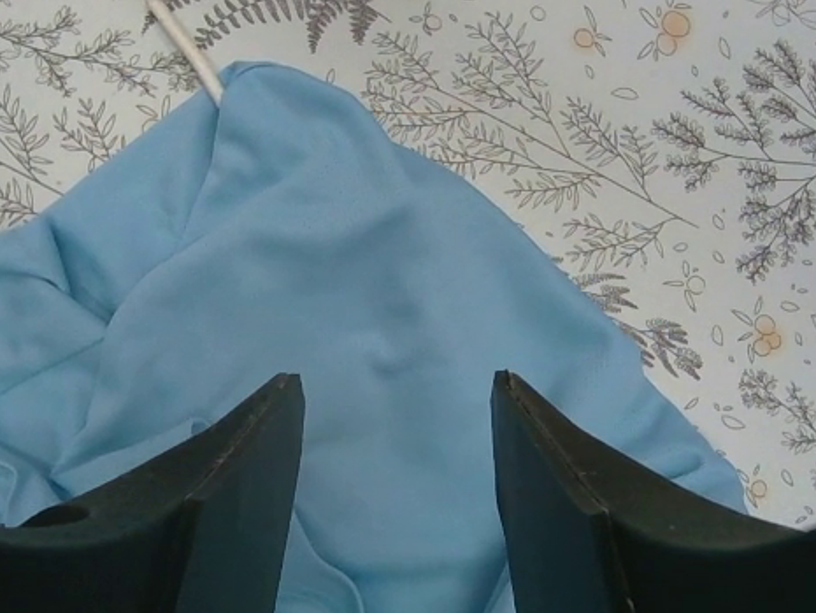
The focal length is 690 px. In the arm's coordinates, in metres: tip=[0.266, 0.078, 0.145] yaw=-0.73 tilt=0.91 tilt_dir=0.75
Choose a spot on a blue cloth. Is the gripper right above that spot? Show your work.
Blue cloth: pixel (369, 294)
Spot straight below the gripper: (366, 359)
Error right in the picture ≈ 0.001 m
Error up in the picture ≈ 0.026 m
Picture right, in the arm's axes = (cos(yaw), sin(yaw)) = (cos(-0.73), sin(-0.73)) = (0.745, -0.667)
Picture up, in the arm's axes = (-sin(yaw), cos(yaw)) = (0.667, 0.745)
Move = error right * picture right + error up * picture up = 0.001 * (0.745, -0.667) + 0.026 * (0.667, 0.745) = (0.018, 0.019) m
New position = tip + move = (0.266, 0.078) + (0.018, 0.019) = (0.284, 0.097) m
Length of the move = sqrt(0.018^2 + 0.019^2) = 0.026 m
Lined up (within 0.02 m)? 0.026 >= 0.02, so no
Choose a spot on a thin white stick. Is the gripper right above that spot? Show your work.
Thin white stick: pixel (183, 46)
Spot straight below the gripper: (366, 359)
Error right in the picture ≈ -0.071 m
Error up in the picture ≈ 0.122 m
Picture right, in the arm's axes = (cos(yaw), sin(yaw)) = (cos(-0.73), sin(-0.73)) = (0.745, -0.667)
Picture up, in the arm's axes = (-sin(yaw), cos(yaw)) = (0.667, 0.745)
Move = error right * picture right + error up * picture up = -0.071 * (0.745, -0.667) + 0.122 * (0.667, 0.745) = (0.028, 0.138) m
New position = tip + move = (0.266, 0.078) + (0.028, 0.138) = (0.294, 0.216) m
Length of the move = sqrt(0.028^2 + 0.138^2) = 0.141 m
Lined up (within 0.02 m)? 0.141 >= 0.02, so no
